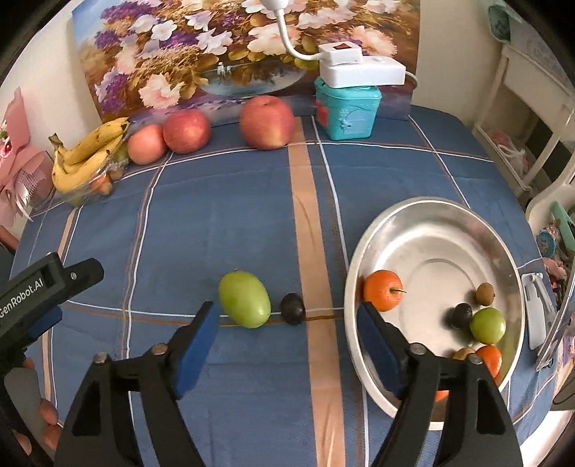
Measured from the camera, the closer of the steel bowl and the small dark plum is the small dark plum.
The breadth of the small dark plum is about 0.021 m.
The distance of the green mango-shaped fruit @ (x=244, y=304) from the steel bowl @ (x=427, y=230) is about 0.208 m.
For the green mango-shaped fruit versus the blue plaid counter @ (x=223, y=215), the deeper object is the blue plaid counter.
